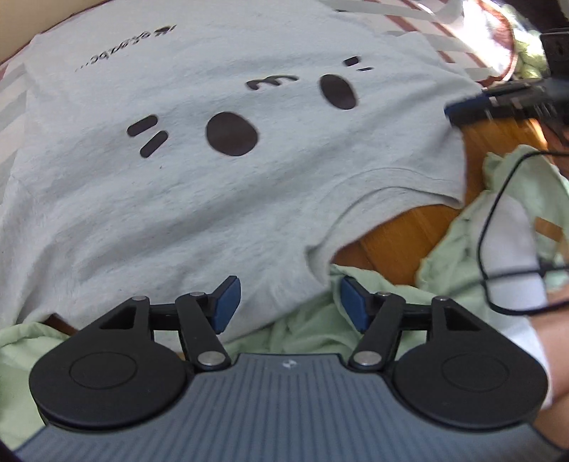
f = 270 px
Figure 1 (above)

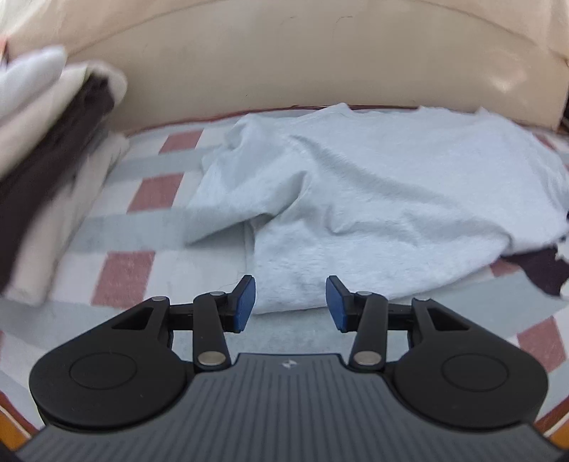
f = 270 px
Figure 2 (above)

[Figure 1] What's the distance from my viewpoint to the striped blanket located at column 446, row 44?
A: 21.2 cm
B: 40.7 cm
B
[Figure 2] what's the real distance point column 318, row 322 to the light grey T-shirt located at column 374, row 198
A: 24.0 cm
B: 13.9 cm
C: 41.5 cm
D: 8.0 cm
B
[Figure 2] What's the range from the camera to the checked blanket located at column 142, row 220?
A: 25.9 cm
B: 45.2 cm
A
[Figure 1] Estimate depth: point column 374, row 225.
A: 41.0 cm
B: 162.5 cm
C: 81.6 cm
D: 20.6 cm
D
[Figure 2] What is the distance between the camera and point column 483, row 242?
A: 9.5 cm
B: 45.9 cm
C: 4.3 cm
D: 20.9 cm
D
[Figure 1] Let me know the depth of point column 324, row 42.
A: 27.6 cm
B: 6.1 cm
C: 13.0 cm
A
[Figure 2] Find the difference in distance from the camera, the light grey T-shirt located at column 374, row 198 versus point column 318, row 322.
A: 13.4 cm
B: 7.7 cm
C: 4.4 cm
B
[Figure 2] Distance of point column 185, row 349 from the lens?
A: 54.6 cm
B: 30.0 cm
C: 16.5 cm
C
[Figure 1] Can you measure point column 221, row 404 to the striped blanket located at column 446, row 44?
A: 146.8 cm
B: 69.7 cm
B
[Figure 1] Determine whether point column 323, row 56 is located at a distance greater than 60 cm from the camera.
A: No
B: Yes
A
